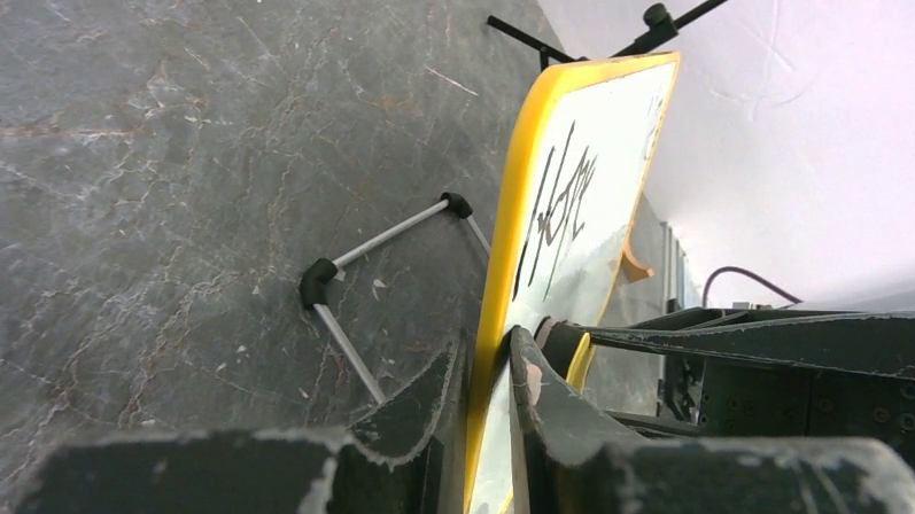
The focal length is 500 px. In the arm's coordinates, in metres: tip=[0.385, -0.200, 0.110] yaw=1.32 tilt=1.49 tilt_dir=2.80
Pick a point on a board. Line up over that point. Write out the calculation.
Board: at (589, 119)
Going straight down, the gripper lands at: (303, 410)
Offset right in the picture ≈ -0.011 m (measured parallel to the ground, though from here the point appears right of the landing spot)
Offset up in the picture ≈ 0.049 m
Picture right, in the arm's axes = (cos(yaw), sin(yaw)) = (cos(1.32), sin(1.32)) = (0.248, 0.969)
Picture up, in the arm's axes = (-sin(yaw), cos(yaw)) = (-0.969, 0.248)
Move = offset right × picture right + offset up × picture up = -0.011 × (0.248, 0.969) + 0.049 × (-0.969, 0.248) = (-0.050, 0.001) m
Target = tip + move = (0.385, -0.200) + (-0.050, 0.001) = (0.335, -0.199) m
Distance to move = √((-0.050)² + 0.001²) = 0.050 m
Lined up before moving (within 0.02 m)? 0.050 ≥ 0.02, so no
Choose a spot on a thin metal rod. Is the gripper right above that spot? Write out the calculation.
Thin metal rod: at (323, 310)
Going straight down, the gripper lands at: (303, 410)
Offset right in the picture ≈ -0.005 m (measured parallel to the ground, though from here the point appears right of the landing spot)
Offset up in the picture ≈ 0.043 m
Picture right, in the arm's axes = (cos(yaw), sin(yaw)) = (cos(1.32), sin(1.32)) = (0.248, 0.969)
Picture up, in the arm's axes = (-sin(yaw), cos(yaw)) = (-0.969, 0.248)
Move = offset right × picture right + offset up × picture up = -0.005 × (0.248, 0.969) + 0.043 × (-0.969, 0.248) = (-0.043, 0.006) m
Target = tip + move = (0.385, -0.200) + (-0.043, 0.006) = (0.342, -0.194) m
Distance to move = √((-0.043)² + 0.006²) = 0.043 m
Lined up (within 0.02 m)? 0.043 ≥ 0.02, so no
